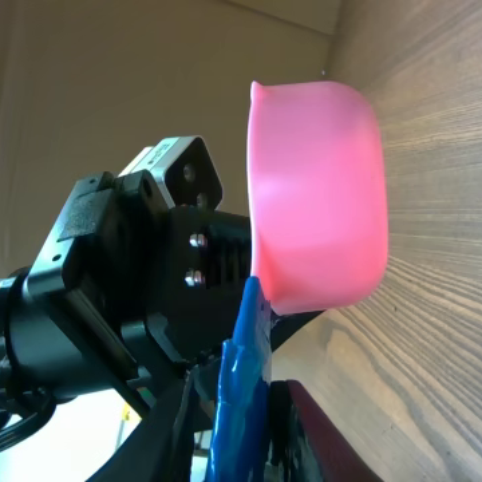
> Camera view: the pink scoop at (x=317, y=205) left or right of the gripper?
right
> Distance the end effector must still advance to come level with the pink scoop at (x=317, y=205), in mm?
33 mm
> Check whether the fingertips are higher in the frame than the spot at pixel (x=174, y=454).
yes
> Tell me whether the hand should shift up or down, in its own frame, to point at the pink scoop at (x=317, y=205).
up
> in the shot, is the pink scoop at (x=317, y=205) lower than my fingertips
no
